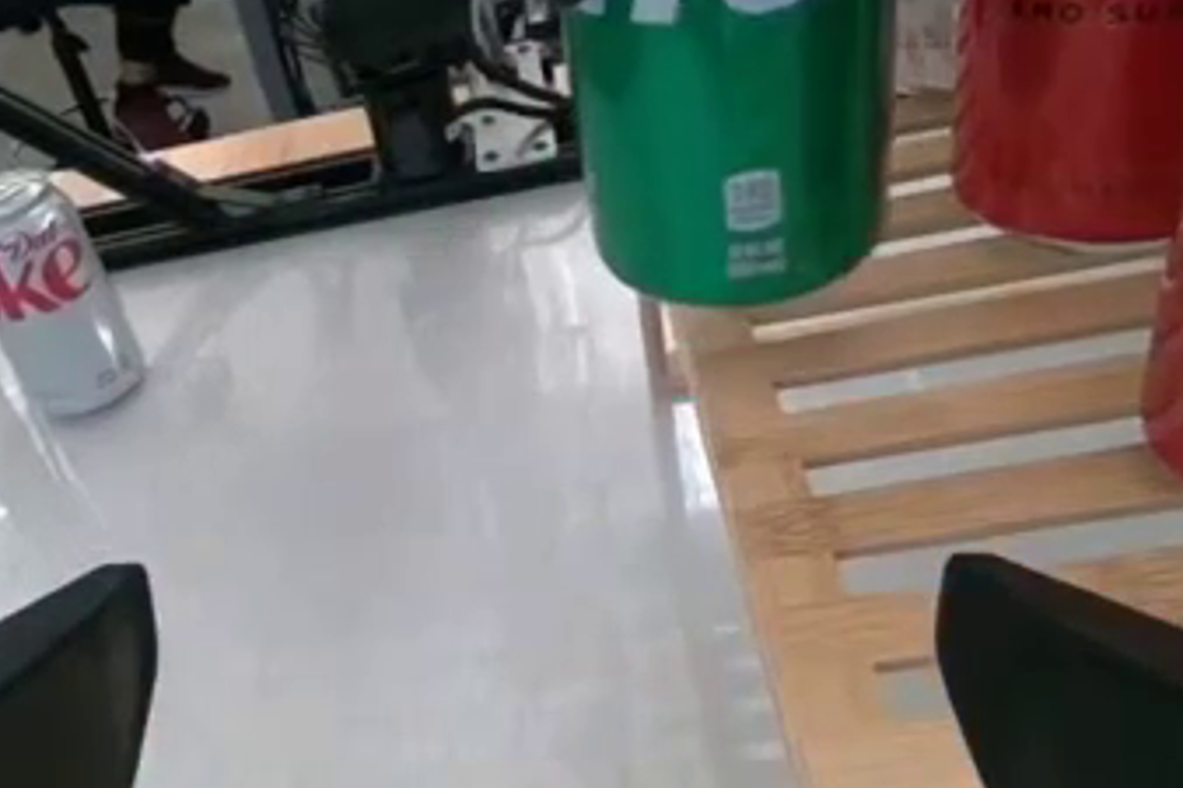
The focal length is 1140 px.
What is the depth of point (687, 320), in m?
0.28
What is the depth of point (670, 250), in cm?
23.9
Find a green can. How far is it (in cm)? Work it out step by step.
Pixel: (733, 19)
Edges: (572, 57), (890, 57)
Size in the image = 890 - 572 = 318 px
True size ~ 6.1 cm
Depth = focal length * true size / size in the image = 1140 * 6.1 / 318 = 21.9 cm
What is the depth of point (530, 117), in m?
0.76
